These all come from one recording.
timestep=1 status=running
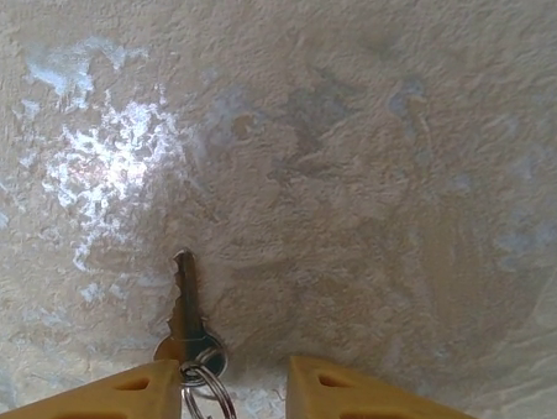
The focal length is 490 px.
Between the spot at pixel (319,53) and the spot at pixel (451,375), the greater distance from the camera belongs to the spot at pixel (451,375).
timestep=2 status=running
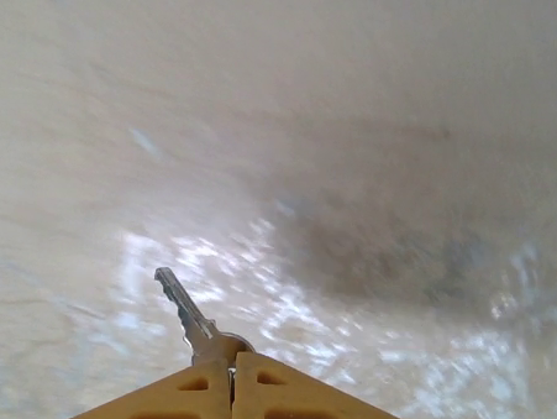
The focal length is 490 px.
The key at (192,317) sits thirteen centimetres from the camera.
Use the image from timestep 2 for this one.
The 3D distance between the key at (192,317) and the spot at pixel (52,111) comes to seven centimetres.
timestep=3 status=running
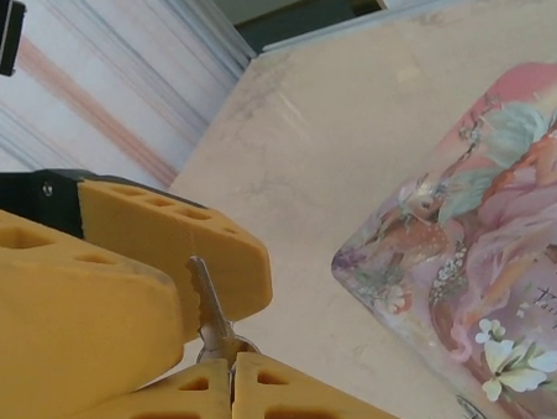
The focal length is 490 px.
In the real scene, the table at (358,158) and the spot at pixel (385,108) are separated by seven centimetres, point to point.
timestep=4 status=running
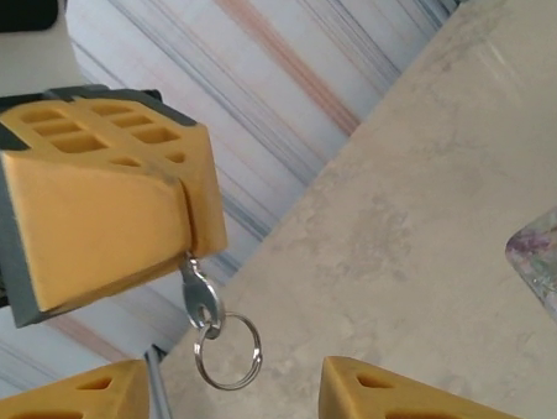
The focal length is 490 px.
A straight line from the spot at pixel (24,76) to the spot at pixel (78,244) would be eight centimetres long.
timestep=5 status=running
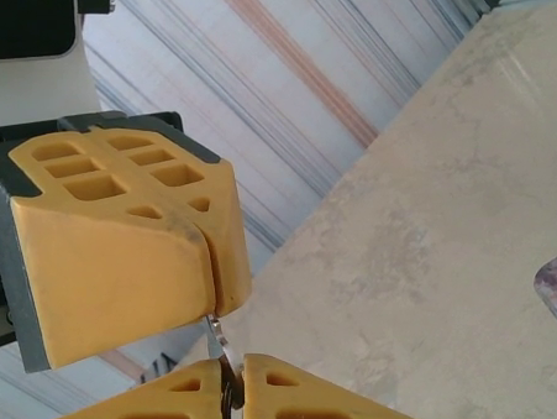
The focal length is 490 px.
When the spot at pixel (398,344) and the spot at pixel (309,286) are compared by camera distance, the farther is the spot at pixel (309,286).
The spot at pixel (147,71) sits sixty-six centimetres from the camera.
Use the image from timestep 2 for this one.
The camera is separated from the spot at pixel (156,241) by thirteen centimetres.
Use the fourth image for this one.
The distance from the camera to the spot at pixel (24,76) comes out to fourteen centimetres.
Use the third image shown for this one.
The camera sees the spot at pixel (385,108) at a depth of fifty-one centimetres.
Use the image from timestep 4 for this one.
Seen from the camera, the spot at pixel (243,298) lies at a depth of sixty-six centimetres.
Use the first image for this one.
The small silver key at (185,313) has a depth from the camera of nine centimetres.
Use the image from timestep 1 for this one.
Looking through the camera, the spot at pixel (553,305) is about eight centimetres away.
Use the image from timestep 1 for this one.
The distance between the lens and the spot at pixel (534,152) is seven centimetres.
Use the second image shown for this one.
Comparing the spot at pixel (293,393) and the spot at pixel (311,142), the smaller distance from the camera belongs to the spot at pixel (293,393).
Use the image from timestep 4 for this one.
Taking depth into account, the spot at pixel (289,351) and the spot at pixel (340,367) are forty-five centimetres apart.
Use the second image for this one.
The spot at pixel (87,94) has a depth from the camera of twelve centimetres.
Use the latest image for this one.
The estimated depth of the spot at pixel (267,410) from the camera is seven centimetres.
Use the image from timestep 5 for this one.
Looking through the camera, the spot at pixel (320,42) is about seventy-three centimetres away.
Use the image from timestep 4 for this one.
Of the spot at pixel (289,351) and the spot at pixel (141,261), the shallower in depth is the spot at pixel (141,261).
